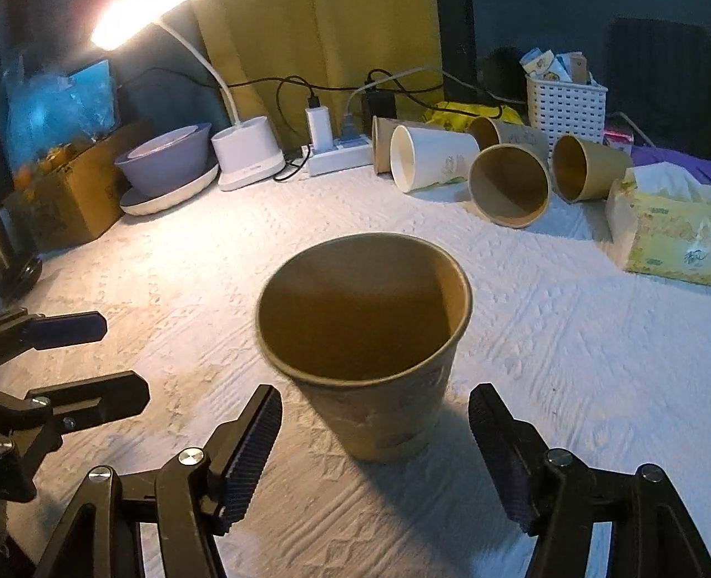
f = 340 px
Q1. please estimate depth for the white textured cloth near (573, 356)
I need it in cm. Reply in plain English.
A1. I'd estimate 16.4 cm.

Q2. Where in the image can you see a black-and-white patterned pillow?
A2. I can't see the black-and-white patterned pillow here.

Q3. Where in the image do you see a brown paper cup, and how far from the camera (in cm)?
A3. (373, 346), 15.6 cm

